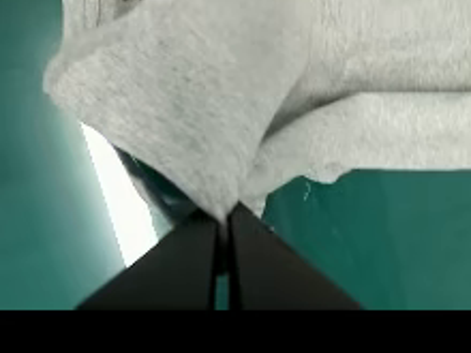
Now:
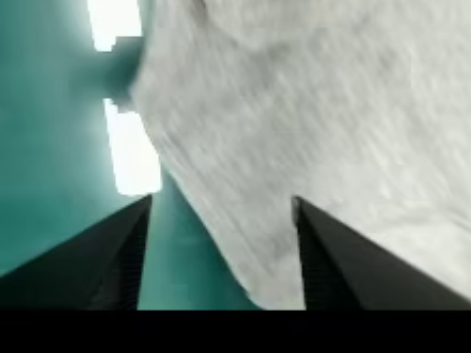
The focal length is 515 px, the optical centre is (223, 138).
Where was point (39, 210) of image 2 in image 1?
out of view
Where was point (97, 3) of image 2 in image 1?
out of view
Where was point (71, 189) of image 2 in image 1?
out of view
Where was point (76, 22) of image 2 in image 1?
out of view
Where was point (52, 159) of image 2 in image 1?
out of view
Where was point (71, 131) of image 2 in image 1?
out of view
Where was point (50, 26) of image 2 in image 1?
out of view
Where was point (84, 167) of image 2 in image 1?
out of view
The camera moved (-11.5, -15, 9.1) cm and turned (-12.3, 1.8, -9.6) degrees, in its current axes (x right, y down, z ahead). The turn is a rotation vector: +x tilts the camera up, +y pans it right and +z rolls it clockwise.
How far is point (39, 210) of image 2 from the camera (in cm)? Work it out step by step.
Match in image 1: out of view, so can't triangulate
Estimated depth ≈ 27.7 cm
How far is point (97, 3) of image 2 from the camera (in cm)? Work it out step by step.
Match in image 1: out of view, so can't triangulate
Estimated depth ≈ 25.1 cm
